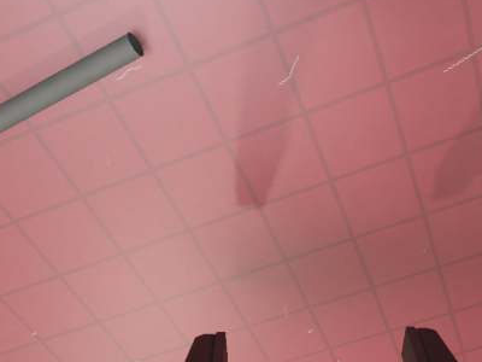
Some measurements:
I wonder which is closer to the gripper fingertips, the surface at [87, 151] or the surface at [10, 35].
the surface at [87, 151]
